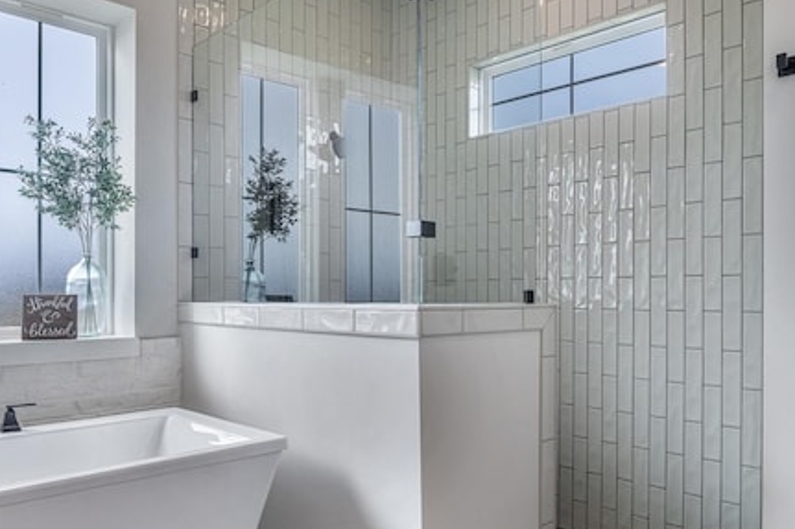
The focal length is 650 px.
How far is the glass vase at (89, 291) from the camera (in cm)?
278.9
